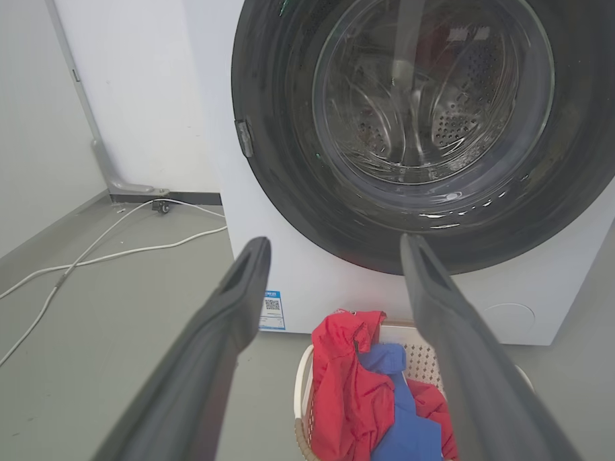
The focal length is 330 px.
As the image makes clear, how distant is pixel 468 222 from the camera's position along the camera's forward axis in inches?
17.67

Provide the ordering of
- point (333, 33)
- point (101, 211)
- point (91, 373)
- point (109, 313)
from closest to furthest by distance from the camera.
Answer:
point (333, 33) → point (91, 373) → point (109, 313) → point (101, 211)

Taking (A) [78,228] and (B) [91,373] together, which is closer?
(B) [91,373]

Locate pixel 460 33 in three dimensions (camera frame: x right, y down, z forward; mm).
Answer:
(190, -248, 380)

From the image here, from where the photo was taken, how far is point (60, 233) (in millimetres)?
1176

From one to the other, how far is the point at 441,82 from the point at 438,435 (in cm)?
49.0

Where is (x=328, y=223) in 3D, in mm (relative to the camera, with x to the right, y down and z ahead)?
(31, -11, 491)

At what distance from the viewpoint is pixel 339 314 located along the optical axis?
0.54 m

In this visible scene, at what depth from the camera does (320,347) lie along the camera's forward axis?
1.620 feet

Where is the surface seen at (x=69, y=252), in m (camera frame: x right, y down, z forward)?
(-0.724, 0.066, 1.090)

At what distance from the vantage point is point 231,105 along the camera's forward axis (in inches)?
17.80

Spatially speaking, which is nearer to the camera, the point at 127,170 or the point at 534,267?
the point at 534,267

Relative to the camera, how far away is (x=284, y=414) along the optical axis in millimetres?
585

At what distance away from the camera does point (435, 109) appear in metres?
0.45

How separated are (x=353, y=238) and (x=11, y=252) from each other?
98.2 centimetres

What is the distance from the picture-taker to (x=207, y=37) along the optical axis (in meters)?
0.41

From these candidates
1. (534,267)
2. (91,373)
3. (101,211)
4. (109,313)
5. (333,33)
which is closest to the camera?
(333,33)

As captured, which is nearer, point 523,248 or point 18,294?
point 523,248

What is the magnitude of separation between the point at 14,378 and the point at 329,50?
86.3cm

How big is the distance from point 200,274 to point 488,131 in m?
0.79

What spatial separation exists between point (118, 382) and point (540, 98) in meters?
0.86

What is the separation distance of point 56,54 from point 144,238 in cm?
60.0

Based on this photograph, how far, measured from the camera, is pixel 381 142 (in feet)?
1.62
